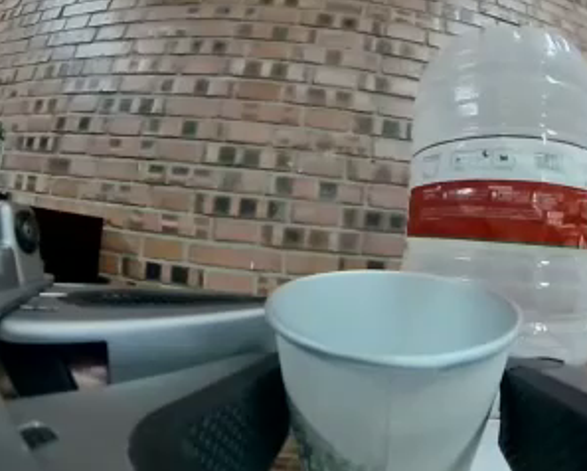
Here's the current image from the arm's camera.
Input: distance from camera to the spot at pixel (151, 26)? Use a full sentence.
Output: Measured from the camera, the spot at pixel (151, 26) is 0.818 meters away.
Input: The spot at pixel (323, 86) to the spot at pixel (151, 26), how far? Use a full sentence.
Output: The actual distance between the spot at pixel (323, 86) and the spot at pixel (151, 26) is close to 0.597 meters.
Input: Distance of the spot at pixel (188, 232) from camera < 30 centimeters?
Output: no
